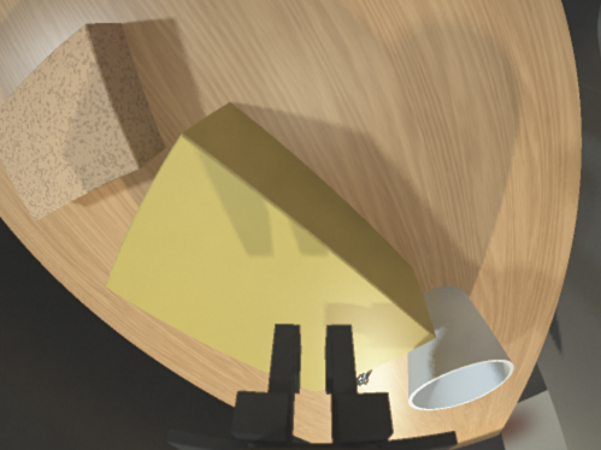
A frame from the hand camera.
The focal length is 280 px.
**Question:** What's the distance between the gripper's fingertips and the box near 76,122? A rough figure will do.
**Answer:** 171 mm.

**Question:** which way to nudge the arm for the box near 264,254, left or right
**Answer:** Left.

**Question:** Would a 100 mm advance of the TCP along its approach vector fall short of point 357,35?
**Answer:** No.

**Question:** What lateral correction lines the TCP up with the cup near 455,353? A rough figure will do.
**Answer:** Right 99 mm.

